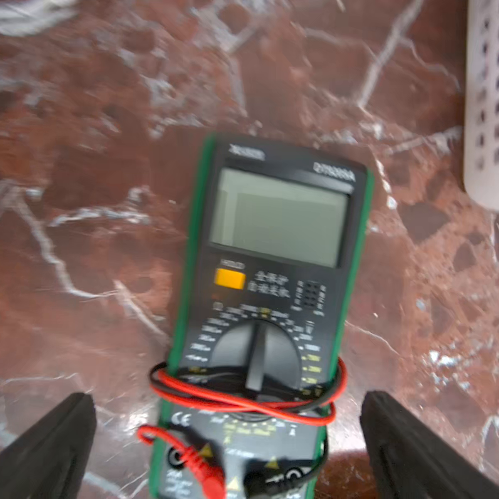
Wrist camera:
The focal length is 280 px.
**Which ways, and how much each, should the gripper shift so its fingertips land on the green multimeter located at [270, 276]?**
2.0 centimetres right, 1.8 centimetres up, 4.9 centimetres forward

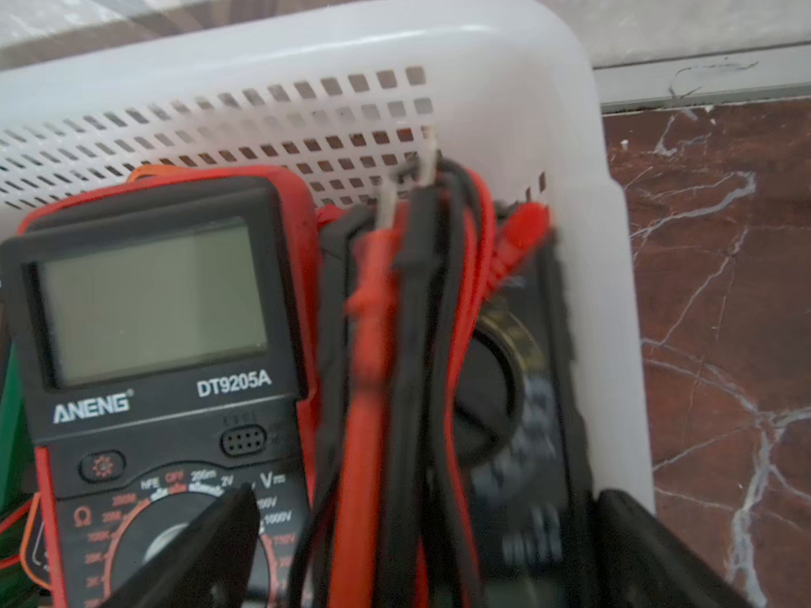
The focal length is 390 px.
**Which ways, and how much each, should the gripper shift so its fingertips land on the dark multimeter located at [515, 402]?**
2.3 centimetres right, 1.9 centimetres up, 1.3 centimetres forward

